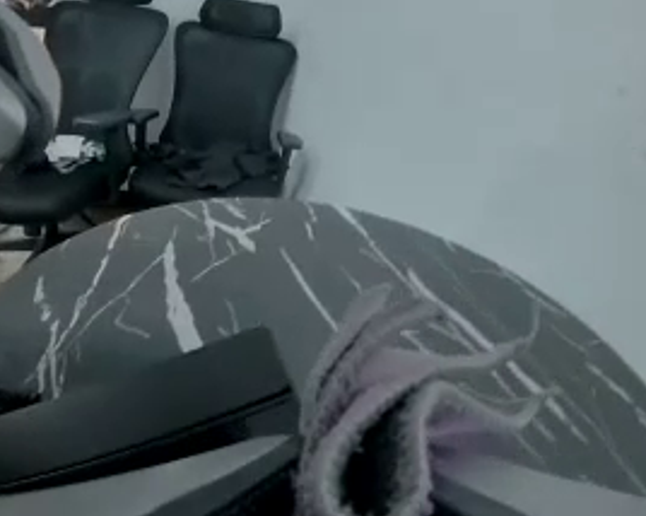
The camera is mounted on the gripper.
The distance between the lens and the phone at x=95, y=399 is 0.169 metres.
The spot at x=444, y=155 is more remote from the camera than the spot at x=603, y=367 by 0.375 metres.
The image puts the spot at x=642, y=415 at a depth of 0.352 metres.
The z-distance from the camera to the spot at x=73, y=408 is 0.166 metres.
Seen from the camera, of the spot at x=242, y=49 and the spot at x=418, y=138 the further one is the spot at x=242, y=49.
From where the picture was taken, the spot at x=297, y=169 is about 1.457 metres away.
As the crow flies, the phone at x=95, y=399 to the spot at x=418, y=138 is 0.869 metres.
